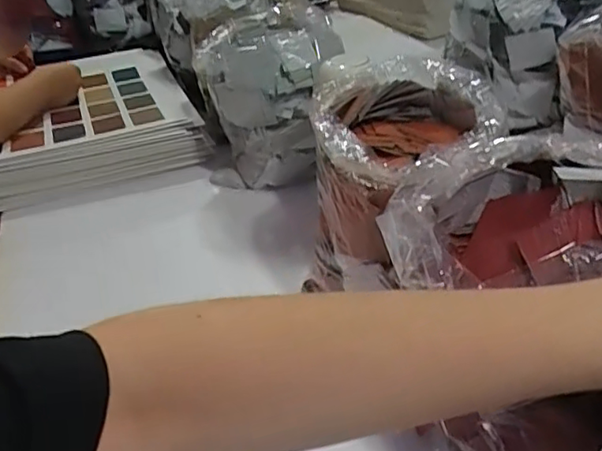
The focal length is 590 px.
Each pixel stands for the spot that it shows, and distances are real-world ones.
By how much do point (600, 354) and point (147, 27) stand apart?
4.202ft

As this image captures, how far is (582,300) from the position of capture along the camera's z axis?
25.9cm

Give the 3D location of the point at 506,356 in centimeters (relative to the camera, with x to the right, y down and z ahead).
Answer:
(8.4, 5.4, 24.5)

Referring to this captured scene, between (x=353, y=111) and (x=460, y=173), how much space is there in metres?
0.19

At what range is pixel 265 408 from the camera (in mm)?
237

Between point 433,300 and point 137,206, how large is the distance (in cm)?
69.2

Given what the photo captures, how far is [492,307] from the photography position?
254 millimetres

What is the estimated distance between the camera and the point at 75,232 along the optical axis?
862 millimetres

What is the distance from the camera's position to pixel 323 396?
0.792ft

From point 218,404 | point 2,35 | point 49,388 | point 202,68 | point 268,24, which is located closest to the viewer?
point 49,388

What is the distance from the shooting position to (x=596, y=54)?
653 mm

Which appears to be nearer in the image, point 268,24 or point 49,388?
point 49,388

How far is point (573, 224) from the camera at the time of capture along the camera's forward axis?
409mm

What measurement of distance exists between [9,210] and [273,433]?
75.1 cm

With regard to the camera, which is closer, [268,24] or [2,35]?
[268,24]

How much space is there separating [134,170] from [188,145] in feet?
0.30

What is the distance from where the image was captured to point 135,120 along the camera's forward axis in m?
0.96

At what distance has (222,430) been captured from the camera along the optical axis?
0.773ft

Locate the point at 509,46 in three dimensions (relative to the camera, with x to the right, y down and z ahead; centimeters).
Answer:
(29.9, -25.7, 85.2)

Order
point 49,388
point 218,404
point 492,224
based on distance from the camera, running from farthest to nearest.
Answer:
point 492,224, point 218,404, point 49,388

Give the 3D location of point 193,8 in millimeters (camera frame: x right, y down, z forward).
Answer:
(-189, -382, 1034)

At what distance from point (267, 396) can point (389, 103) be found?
0.44 metres

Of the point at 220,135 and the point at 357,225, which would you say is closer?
the point at 357,225
